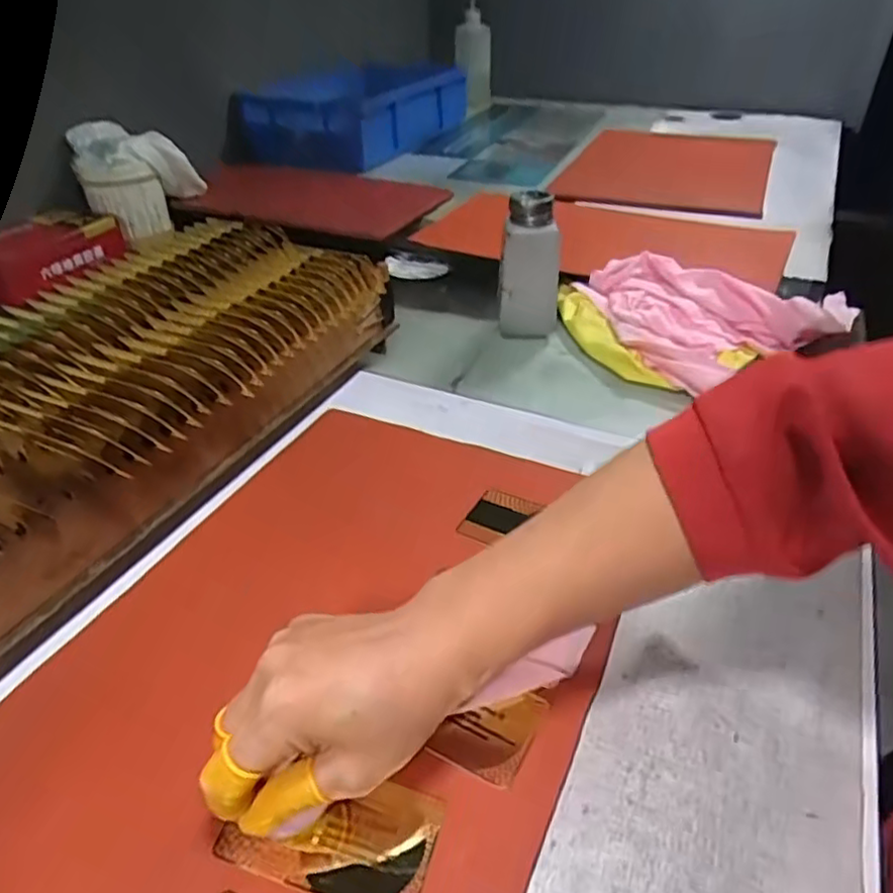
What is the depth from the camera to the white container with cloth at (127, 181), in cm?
87.4
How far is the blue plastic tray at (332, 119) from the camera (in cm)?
116.4
